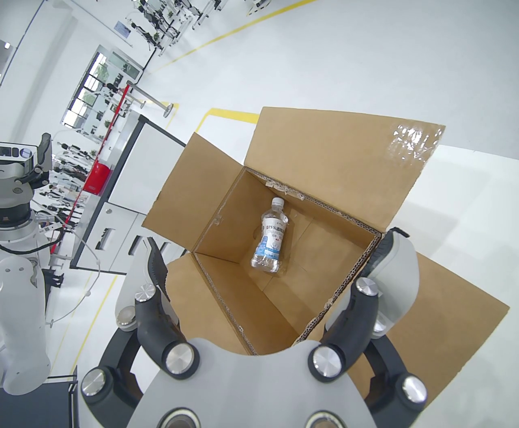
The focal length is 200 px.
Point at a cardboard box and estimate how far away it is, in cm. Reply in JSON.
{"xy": [343, 173], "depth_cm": 24.7}
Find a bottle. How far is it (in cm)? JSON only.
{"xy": [274, 222], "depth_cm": 43.7}
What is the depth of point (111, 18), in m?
3.872
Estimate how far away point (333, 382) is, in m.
0.055
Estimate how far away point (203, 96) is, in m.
2.738
